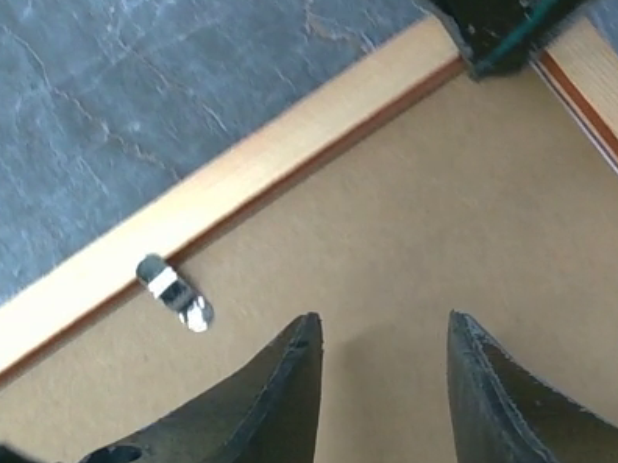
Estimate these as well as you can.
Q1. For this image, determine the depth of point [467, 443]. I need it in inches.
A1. ~4.1 in.

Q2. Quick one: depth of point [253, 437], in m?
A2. ~0.081 m.

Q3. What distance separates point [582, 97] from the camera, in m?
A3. ~0.173 m.

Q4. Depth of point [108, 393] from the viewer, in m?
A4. ~0.185 m.

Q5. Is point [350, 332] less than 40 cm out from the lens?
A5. Yes.

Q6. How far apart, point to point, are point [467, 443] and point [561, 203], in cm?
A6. ~9.1 cm.

